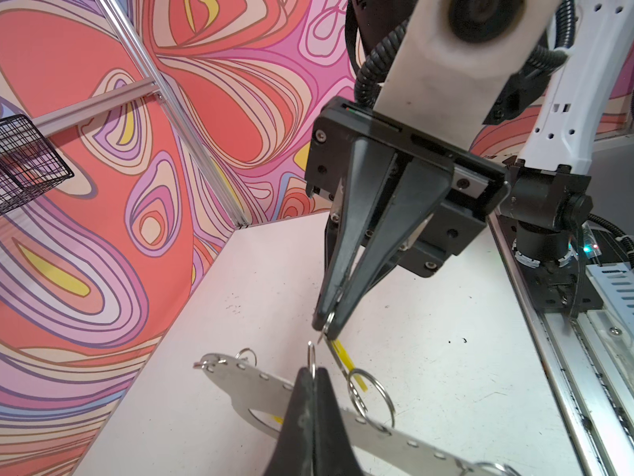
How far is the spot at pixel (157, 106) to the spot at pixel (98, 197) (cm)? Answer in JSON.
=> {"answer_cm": 31}
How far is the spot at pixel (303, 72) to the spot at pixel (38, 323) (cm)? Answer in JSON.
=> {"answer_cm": 71}
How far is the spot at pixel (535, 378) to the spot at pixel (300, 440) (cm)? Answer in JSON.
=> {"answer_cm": 38}
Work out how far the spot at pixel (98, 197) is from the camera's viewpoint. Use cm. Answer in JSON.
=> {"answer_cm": 58}
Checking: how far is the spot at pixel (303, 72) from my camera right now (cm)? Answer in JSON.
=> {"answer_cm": 63}
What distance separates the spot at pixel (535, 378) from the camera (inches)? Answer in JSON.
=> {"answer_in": 13}
